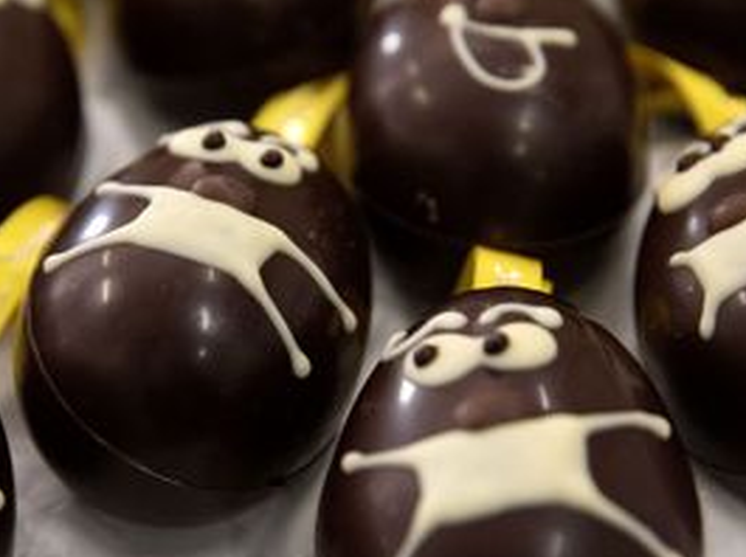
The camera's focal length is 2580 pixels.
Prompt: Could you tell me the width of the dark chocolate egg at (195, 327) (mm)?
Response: Around 55 mm.

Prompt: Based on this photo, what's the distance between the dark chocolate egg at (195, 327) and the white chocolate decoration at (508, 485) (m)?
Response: Around 0.065 m.

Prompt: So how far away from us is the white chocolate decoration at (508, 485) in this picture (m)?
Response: Around 0.391 m.

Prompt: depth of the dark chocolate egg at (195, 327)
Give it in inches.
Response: Around 16.9 in.

